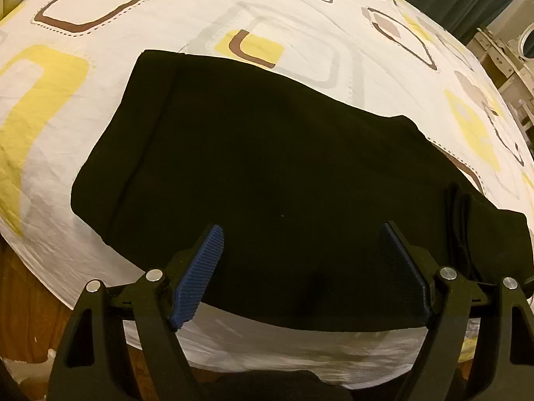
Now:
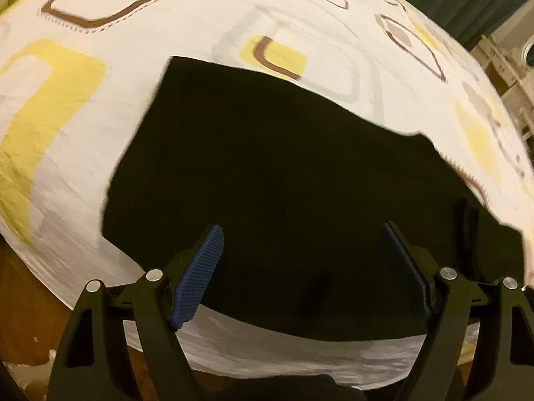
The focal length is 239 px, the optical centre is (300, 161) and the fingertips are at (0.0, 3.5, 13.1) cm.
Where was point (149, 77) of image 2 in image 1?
[126, 71]
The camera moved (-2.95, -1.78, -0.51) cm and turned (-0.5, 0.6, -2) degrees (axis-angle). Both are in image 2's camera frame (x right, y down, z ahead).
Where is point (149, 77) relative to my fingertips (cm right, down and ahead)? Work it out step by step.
Same point in image 1: (126, 71)
Lens distortion: too large to triangulate
Depth by eye ≈ 19.4 cm
Right of the camera ≈ -15.1 cm
Down from the camera ≈ -8.4 cm
Offset = (right, down, depth) − fingertips = (-15.1, -8.4, 19.4) − (0.0, 3.5, 13.1) = (-15.1, -11.9, 6.3) cm
Between the fingers? no
